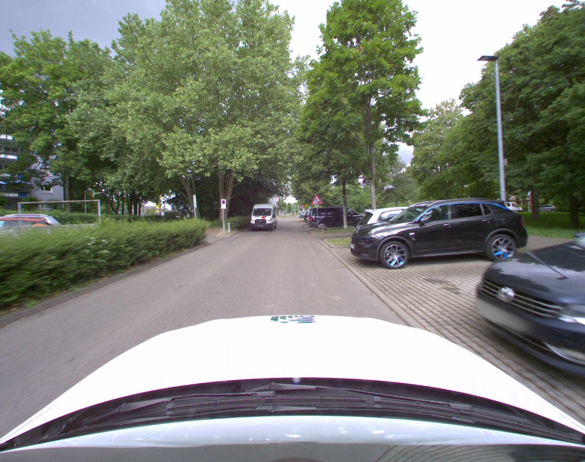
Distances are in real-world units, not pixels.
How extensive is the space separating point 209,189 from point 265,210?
28.5 feet

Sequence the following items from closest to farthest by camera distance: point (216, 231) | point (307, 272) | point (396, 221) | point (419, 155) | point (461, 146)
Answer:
1. point (307, 272)
2. point (396, 221)
3. point (216, 231)
4. point (461, 146)
5. point (419, 155)

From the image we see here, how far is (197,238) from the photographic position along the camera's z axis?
40.3 ft

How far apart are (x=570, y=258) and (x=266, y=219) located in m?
21.7

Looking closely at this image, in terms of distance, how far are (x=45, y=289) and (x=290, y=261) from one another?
5873 millimetres

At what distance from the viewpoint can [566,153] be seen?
11.9 m

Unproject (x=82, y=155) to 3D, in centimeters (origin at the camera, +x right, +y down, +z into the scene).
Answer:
(-2049, -730, 2585)

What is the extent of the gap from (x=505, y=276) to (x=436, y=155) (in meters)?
39.1

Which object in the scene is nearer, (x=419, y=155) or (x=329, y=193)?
(x=419, y=155)

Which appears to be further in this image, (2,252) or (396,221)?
(396,221)

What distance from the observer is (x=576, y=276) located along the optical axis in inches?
95.8

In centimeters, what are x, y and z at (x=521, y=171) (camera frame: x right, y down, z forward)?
(1165, -301, 1380)

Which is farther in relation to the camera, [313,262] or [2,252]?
[313,262]

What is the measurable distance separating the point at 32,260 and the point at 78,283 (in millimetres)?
1346

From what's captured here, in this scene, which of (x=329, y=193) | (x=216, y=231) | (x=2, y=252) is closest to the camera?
(x=2, y=252)

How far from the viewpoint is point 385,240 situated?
727 centimetres

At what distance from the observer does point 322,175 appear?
1864 centimetres

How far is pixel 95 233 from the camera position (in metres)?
5.97

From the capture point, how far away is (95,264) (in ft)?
19.4

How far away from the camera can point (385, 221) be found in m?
8.41

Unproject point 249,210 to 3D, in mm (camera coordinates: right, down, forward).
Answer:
(-5465, -2636, 34286)

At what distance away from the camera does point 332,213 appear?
883 inches

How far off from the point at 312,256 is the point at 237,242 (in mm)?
6441
